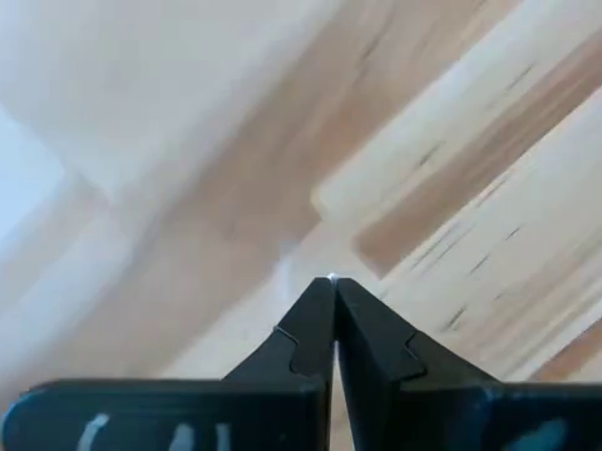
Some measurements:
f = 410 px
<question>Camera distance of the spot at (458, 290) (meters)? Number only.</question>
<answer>0.154</answer>
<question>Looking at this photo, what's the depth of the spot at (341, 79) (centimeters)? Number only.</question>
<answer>12.3</answer>
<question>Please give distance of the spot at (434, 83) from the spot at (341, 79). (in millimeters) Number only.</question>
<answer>30</answer>
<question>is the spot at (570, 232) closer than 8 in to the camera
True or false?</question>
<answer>True.</answer>
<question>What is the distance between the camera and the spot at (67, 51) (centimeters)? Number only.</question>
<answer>11.0</answer>
